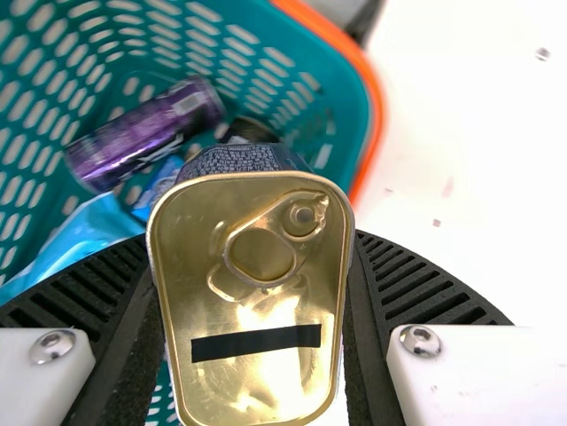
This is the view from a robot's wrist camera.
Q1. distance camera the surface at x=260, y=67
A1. In camera coordinates, the surface at x=260, y=67 has a depth of 31.6 cm.

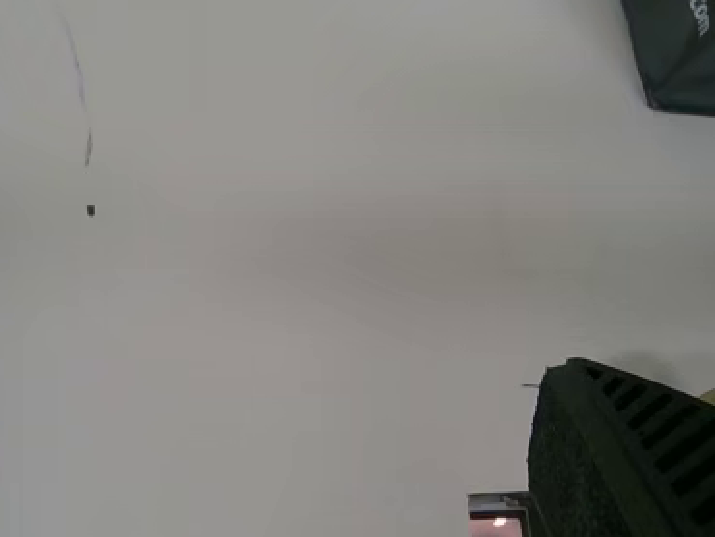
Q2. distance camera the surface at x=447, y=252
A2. In camera coordinates, the surface at x=447, y=252 has a depth of 43.4 cm.

